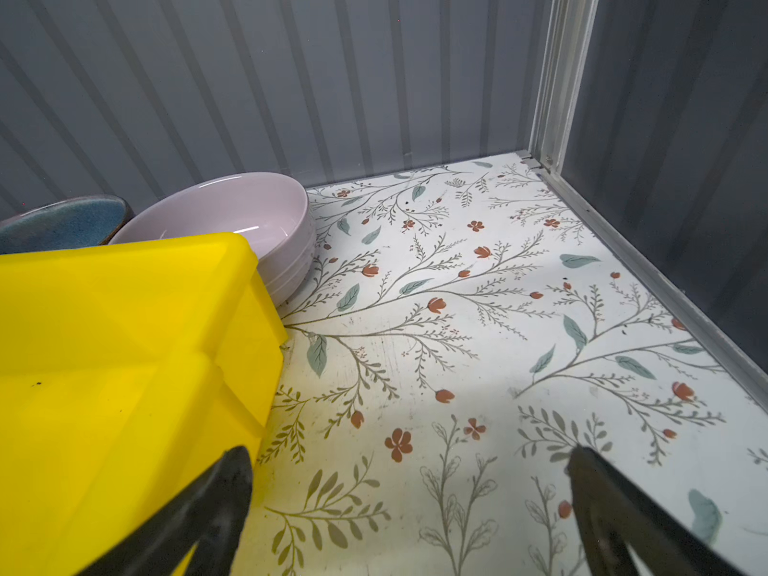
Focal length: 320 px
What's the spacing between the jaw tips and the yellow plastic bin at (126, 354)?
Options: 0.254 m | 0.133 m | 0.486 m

0.254 m

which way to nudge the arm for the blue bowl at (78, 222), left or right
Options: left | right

left

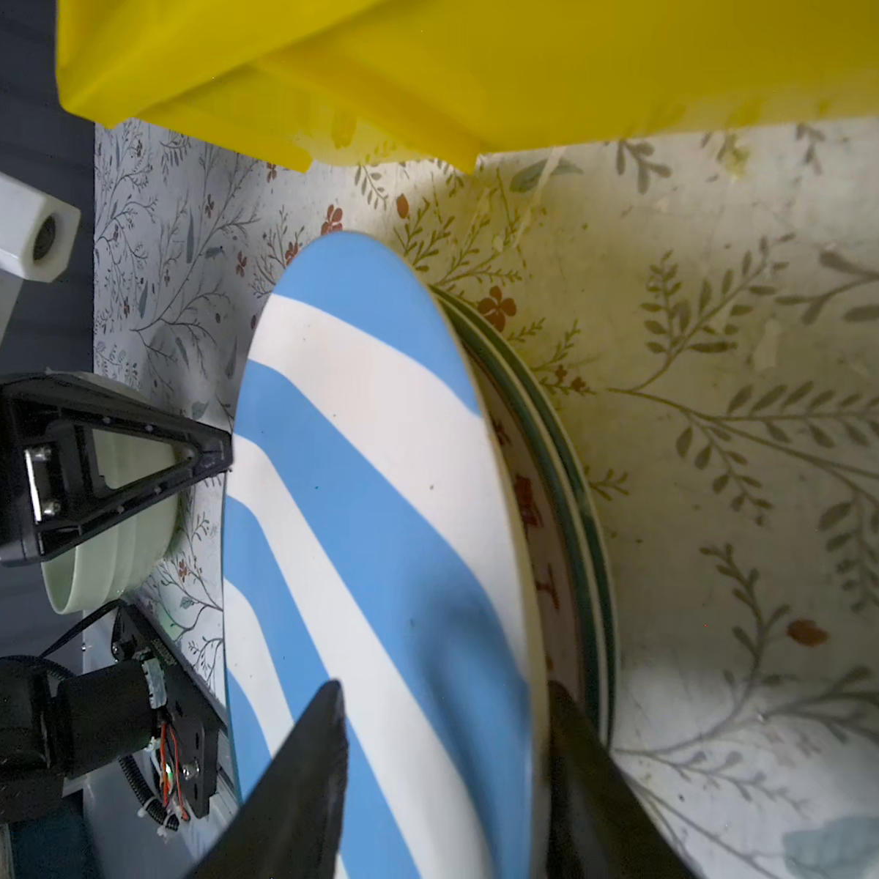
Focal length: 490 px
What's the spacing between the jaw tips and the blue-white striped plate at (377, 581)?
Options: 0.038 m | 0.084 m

0.038 m

